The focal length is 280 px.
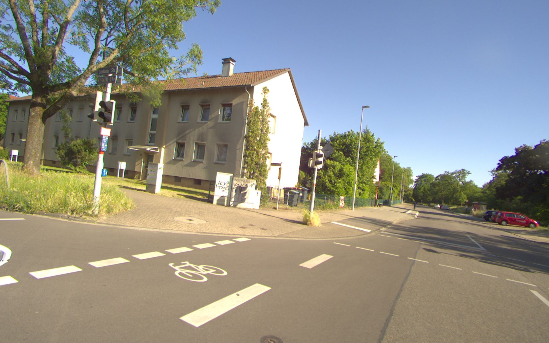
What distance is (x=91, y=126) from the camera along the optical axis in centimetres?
2701

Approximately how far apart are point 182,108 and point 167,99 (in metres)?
1.44

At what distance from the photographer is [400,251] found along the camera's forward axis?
849 cm

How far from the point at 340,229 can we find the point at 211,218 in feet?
16.9

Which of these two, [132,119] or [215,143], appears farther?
[132,119]

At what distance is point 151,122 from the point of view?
23170mm

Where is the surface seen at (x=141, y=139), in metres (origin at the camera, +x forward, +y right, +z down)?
(23.23, -11.08, -3.16)

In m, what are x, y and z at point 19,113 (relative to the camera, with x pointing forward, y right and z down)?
(34.08, -30.97, -7.61)

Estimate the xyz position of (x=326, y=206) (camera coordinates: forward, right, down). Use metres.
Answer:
(18.64, 3.35, 1.73)

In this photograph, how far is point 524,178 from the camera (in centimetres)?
3617

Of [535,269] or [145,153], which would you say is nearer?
[535,269]

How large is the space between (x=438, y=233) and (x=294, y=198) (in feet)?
25.7

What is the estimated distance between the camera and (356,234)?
36.0 ft

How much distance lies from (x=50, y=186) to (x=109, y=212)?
5.31 ft

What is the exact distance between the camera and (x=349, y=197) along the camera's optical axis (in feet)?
85.7

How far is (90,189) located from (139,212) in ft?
4.79

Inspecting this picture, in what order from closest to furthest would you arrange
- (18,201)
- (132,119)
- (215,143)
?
(18,201)
(215,143)
(132,119)

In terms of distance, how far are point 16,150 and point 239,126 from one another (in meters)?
32.2

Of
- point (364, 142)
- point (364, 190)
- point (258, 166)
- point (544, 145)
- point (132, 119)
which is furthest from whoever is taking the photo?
point (544, 145)

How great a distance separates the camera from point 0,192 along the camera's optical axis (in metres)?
7.39

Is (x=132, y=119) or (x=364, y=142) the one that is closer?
(x=132, y=119)

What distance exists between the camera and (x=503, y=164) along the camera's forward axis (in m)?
39.9

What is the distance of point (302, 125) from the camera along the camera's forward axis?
87.5ft
